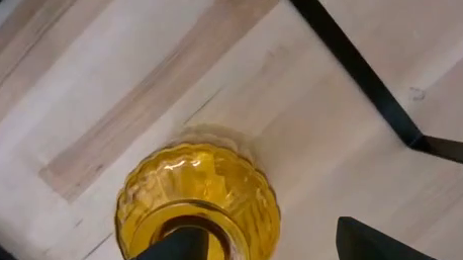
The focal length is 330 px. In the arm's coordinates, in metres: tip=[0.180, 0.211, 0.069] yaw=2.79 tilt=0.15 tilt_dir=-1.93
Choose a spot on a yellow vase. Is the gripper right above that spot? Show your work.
Yellow vase: pixel (197, 218)
Spot straight below the gripper: (265, 179)
Gap right in the image ≈ -0.027 m
Gap up in the image ≈ 0.004 m
Image right, in the arm's axes = (cos(yaw), sin(yaw)) = (cos(2.79), sin(2.79)) = (-0.939, 0.344)
Image up, in the arm's axes = (-sin(yaw), cos(yaw)) = (-0.344, -0.939)
Move = gap right × image right + gap up × image up = -0.027 × (-0.939, 0.344) + 0.004 × (-0.344, -0.939) = (0.024, -0.013) m
Target = tip + move = (0.180, 0.211) + (0.024, -0.013) = (0.204, 0.198) m
Length of the move = √(0.024² + (-0.013)²) = 0.027 m
Lined up (within 0.02 m)? 0.027 ≥ 0.02, so no
